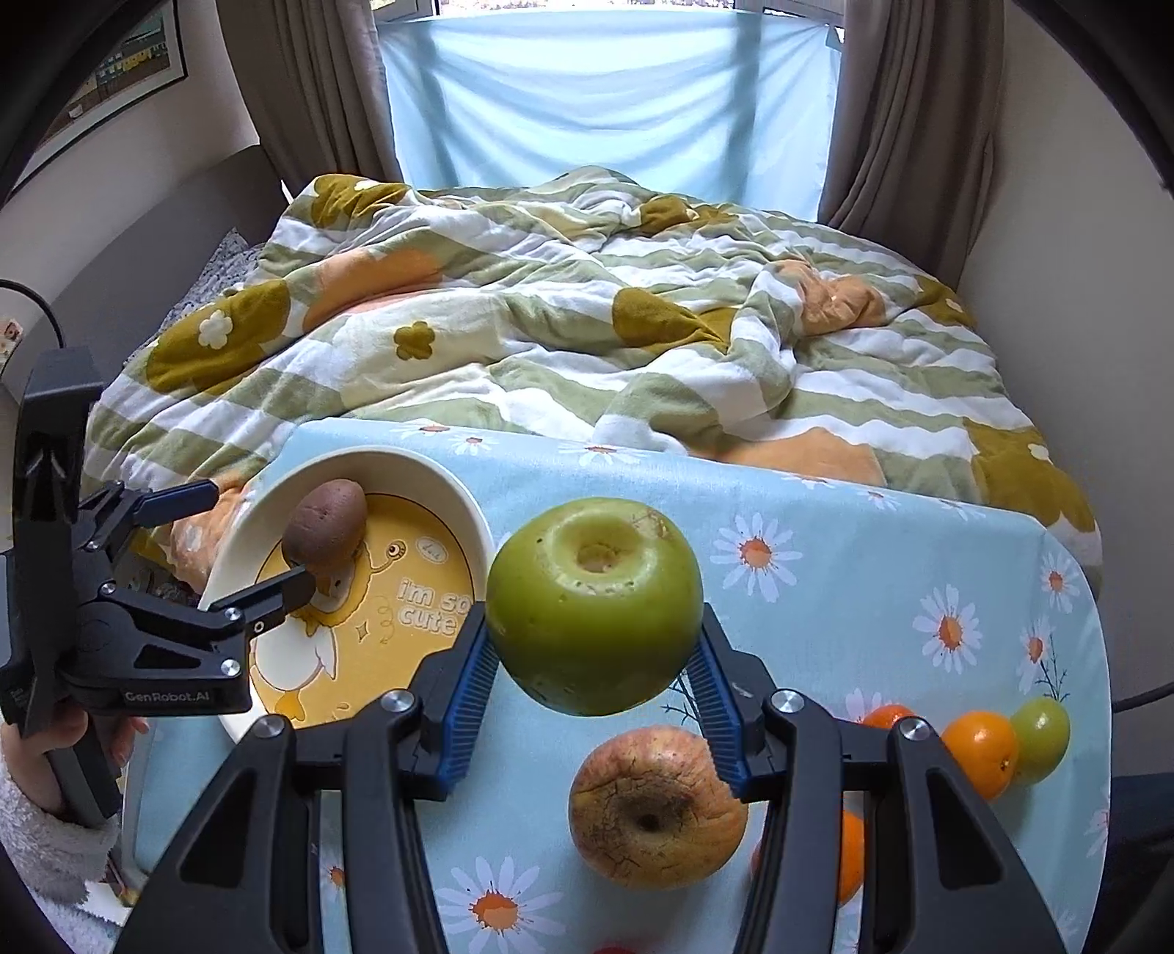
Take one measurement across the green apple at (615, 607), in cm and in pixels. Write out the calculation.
Actual size ≈ 4.8 cm
Edges: (486, 607), (703, 607)
Size in pixels = 703 - 486 = 217 px
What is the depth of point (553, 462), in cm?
28.7
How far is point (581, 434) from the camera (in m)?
0.499
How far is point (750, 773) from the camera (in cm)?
6.1
